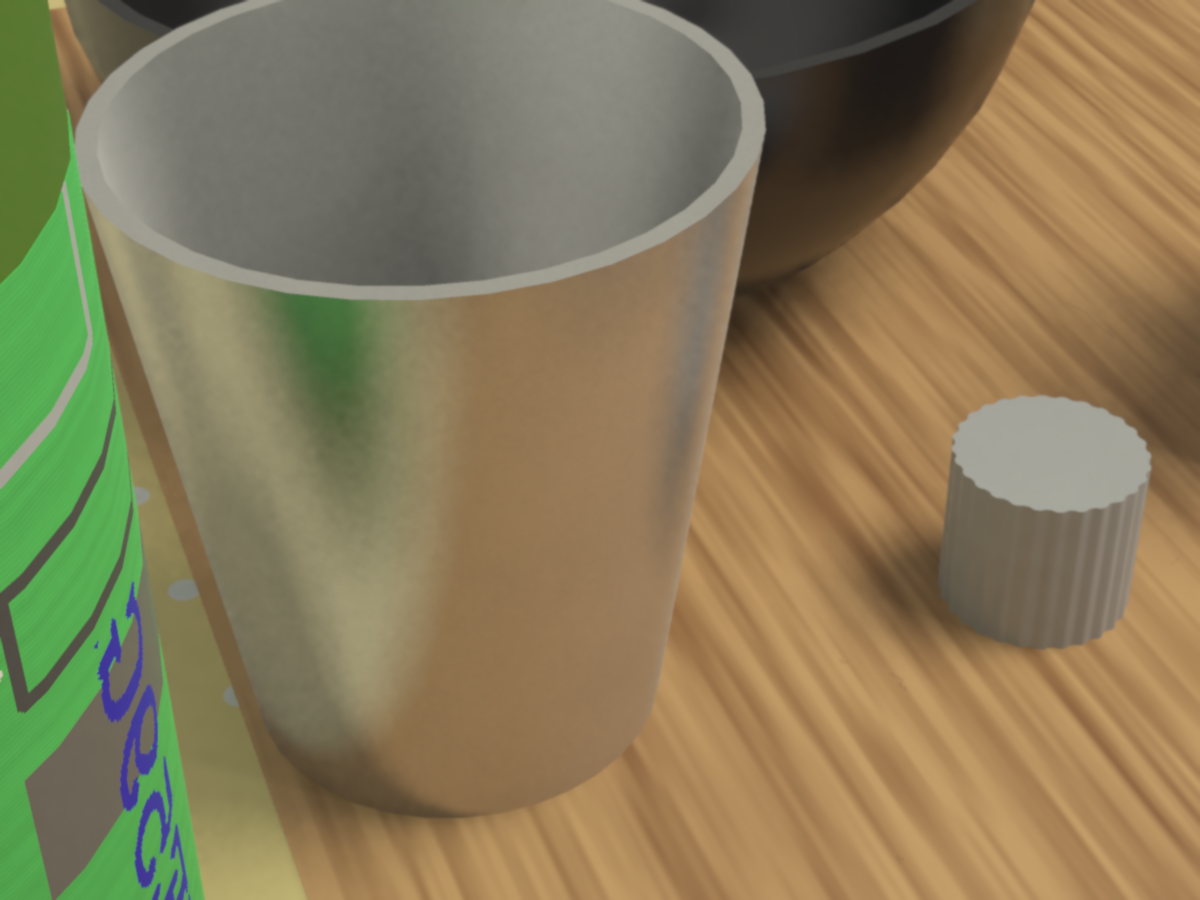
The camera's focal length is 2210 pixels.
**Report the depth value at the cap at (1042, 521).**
Looking through the camera, the cap at (1042, 521) is about 0.339 m away.

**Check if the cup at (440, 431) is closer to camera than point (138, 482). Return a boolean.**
True

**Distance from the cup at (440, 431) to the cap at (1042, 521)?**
The 3D distance between the cap at (1042, 521) and the cup at (440, 431) comes to 0.112 m.

